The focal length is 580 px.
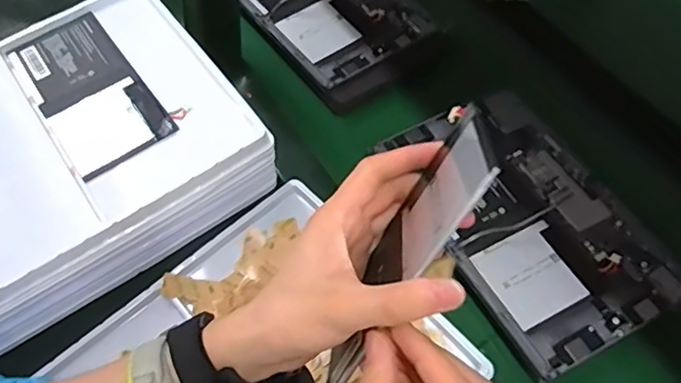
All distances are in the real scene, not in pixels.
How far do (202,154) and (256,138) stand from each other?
0.158 feet

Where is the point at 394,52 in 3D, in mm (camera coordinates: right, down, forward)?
(55, -150, 641)

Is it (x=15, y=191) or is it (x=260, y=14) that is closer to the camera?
(x=15, y=191)

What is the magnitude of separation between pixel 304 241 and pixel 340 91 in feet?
1.033

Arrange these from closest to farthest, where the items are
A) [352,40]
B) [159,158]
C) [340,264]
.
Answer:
[340,264] < [159,158] < [352,40]

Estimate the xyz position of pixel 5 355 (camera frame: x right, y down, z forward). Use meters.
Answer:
(-0.289, 0.141, 0.462)

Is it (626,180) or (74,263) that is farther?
(626,180)

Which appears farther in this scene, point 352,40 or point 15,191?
point 352,40

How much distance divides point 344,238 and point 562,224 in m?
0.299

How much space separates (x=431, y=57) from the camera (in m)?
0.642

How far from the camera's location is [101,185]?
1.516ft

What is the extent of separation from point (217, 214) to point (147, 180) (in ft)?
0.271

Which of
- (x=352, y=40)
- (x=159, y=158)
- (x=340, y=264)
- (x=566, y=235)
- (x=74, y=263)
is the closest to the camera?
(x=340, y=264)

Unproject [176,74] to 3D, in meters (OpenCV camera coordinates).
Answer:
(-0.153, -0.110, 0.524)

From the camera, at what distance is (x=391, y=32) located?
65.4 cm

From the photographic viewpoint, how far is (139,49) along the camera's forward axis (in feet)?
1.780

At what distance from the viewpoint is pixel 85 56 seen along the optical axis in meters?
0.521

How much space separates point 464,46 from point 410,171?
348 millimetres

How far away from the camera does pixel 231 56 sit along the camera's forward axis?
582 millimetres

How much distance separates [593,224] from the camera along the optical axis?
54.9 centimetres

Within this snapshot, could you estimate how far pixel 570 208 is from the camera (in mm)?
556

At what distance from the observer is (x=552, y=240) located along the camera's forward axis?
0.540 m

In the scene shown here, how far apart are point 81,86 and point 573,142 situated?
0.525 m
